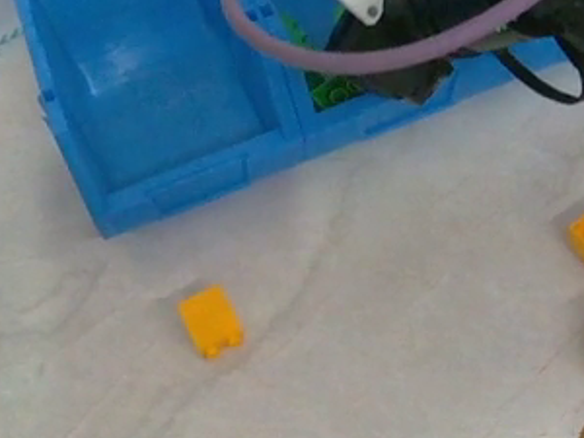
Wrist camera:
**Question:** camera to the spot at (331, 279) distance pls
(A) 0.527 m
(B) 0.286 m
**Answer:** (A)

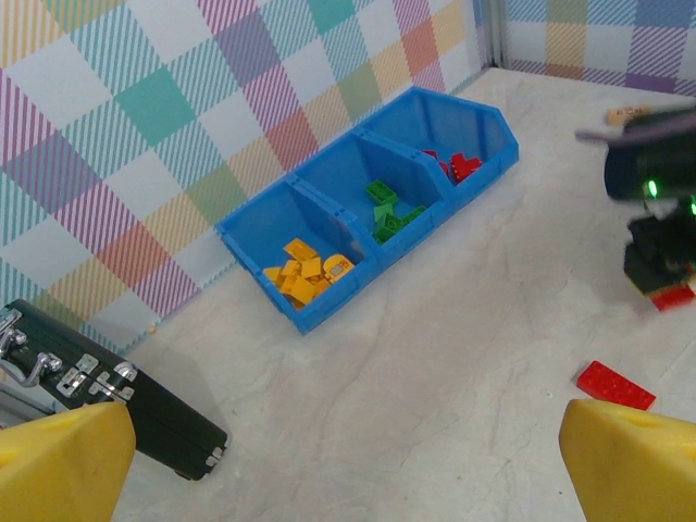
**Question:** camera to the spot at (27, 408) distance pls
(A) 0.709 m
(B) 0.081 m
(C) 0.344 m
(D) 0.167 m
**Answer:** (A)

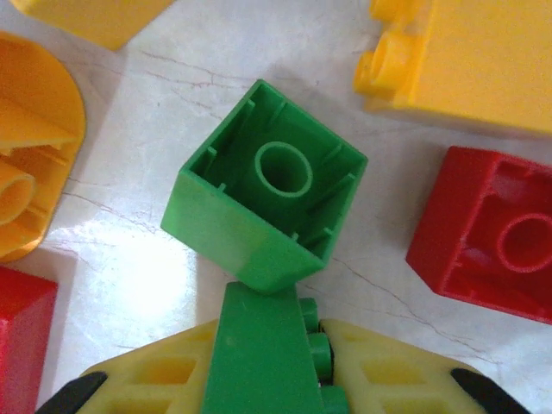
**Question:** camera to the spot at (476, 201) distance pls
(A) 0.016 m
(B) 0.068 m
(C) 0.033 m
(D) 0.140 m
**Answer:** (B)

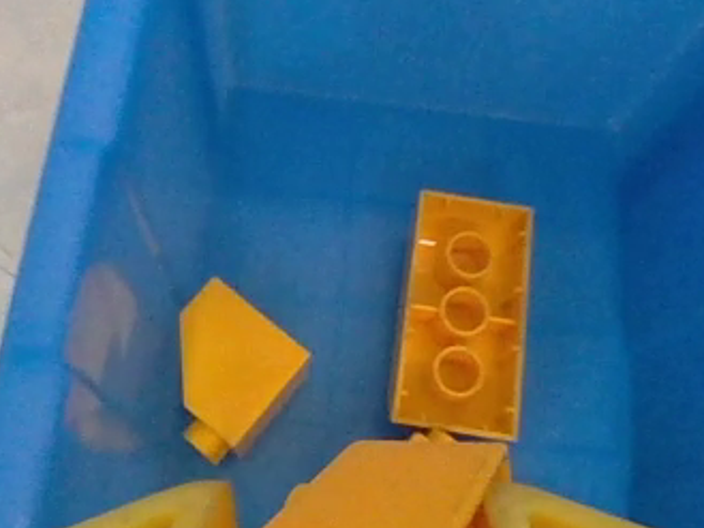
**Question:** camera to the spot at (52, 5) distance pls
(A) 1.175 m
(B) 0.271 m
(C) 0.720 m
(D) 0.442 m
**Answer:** (B)

